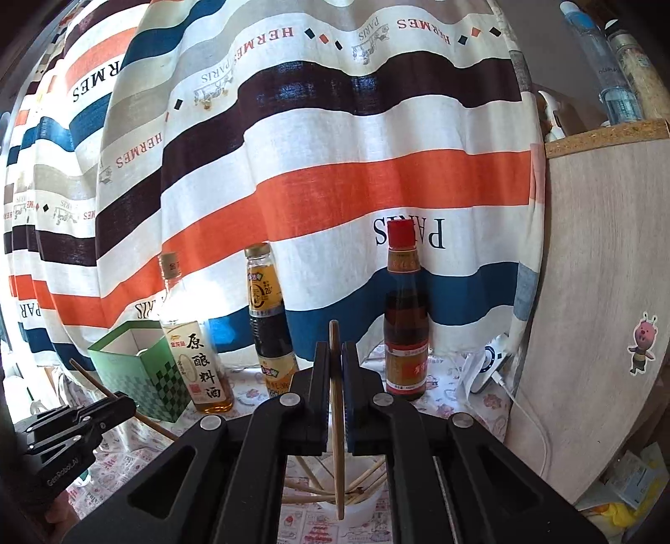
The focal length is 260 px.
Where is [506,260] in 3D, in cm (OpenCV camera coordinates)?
(22.2, -2.9, 28.0)

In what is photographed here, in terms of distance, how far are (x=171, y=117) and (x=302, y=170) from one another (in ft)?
0.778

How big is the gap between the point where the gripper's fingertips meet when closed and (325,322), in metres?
0.148

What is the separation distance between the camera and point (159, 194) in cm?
33.0

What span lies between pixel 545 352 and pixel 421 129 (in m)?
0.297

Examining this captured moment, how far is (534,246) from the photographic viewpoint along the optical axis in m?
0.224

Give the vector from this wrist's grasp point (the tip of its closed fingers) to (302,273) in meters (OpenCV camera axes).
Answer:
(-0.035, -0.045, 0.130)

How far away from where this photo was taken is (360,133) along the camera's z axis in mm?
281

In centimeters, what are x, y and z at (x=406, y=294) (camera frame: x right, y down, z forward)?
(9.0, 1.6, 31.5)

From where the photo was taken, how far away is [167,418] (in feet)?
1.017

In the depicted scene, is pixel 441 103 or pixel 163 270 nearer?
pixel 441 103

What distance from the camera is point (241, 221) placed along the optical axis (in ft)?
1.042

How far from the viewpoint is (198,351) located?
1.040 feet

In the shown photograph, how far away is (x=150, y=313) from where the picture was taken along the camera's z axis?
39.5 centimetres

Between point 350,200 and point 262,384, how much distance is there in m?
0.343

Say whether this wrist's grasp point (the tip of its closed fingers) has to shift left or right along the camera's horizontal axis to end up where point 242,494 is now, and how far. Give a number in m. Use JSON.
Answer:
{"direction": "left", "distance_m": 0.021}

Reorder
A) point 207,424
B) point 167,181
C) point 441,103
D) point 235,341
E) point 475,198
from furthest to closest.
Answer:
point 235,341 > point 167,181 > point 475,198 > point 441,103 > point 207,424

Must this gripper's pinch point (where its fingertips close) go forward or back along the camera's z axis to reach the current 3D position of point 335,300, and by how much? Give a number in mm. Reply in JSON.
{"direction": "forward", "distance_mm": 147}

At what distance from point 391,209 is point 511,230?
0.523ft

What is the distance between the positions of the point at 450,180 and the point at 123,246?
0.481m

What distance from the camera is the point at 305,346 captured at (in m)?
0.289

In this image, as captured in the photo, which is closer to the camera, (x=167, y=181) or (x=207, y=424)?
(x=207, y=424)

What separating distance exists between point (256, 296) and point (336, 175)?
17.3 cm

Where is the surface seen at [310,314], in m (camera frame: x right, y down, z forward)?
(-0.026, 0.034, 0.272)

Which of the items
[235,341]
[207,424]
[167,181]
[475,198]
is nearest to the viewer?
[207,424]

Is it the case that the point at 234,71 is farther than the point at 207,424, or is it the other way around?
the point at 234,71

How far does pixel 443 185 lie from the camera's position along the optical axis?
24.2cm
